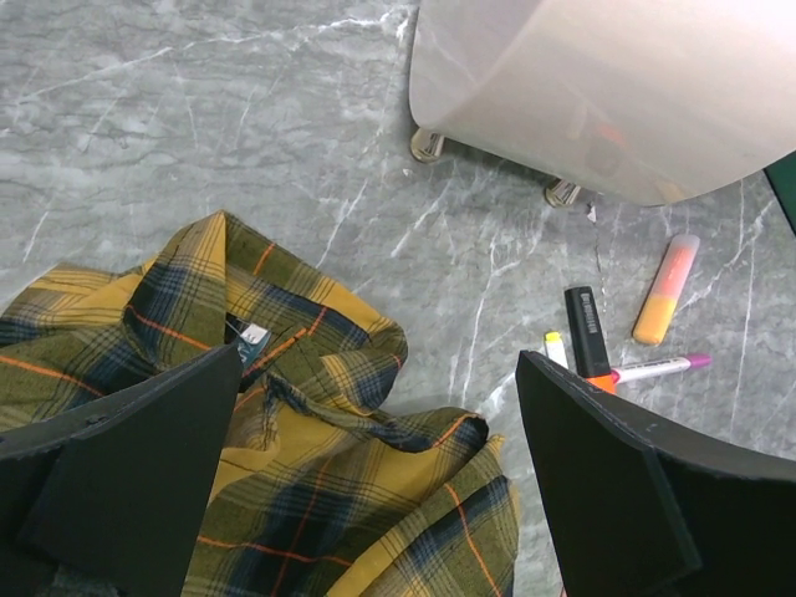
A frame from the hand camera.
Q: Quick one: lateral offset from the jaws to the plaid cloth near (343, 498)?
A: 2.5 centimetres to the left
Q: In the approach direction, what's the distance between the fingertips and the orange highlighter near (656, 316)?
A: 17.5 centimetres
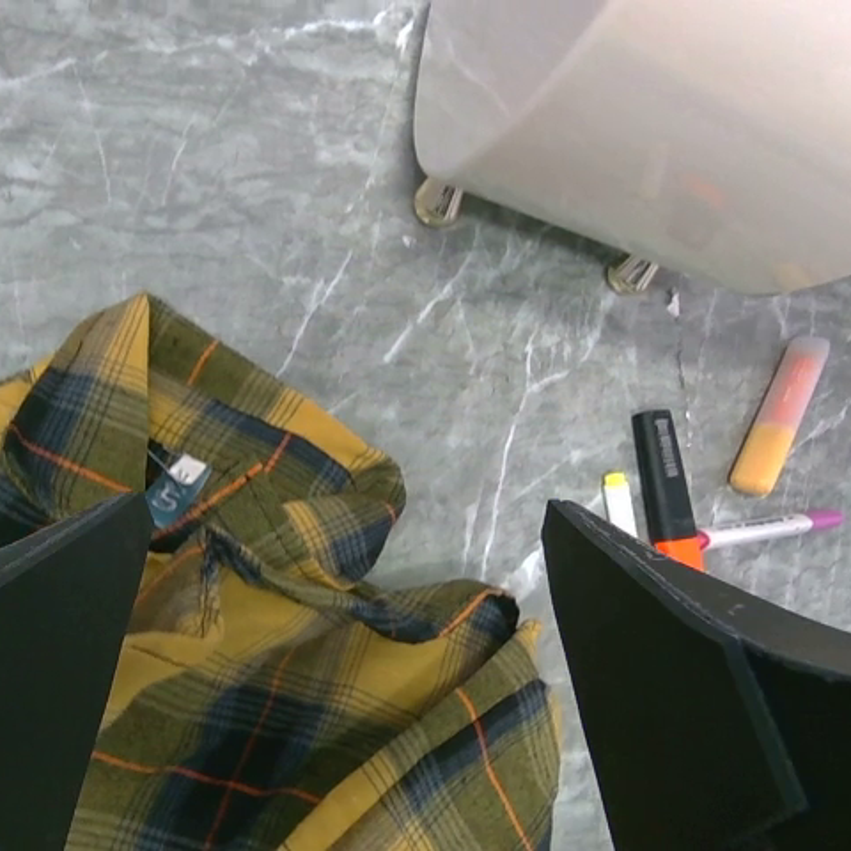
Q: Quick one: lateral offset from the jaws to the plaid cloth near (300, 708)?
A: 2.4 centimetres to the left
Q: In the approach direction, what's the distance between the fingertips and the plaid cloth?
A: 1.2 centimetres
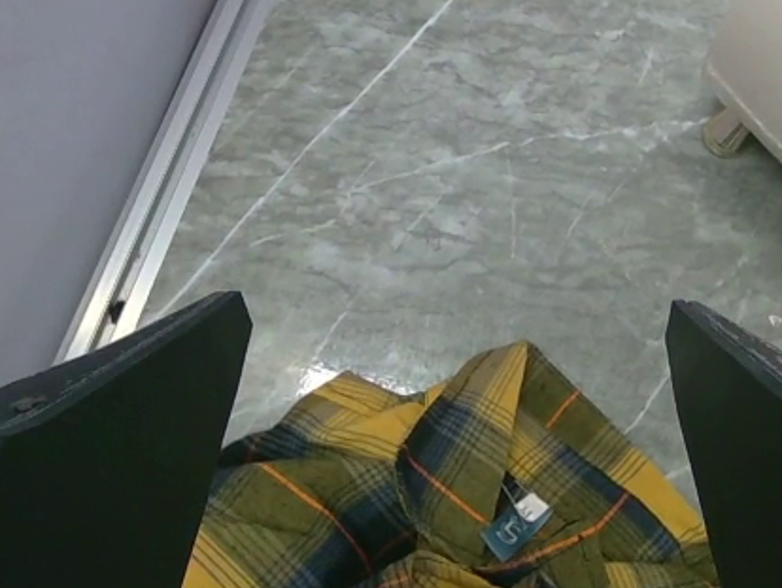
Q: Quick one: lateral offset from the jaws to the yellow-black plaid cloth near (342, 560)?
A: 5.2 centimetres to the left
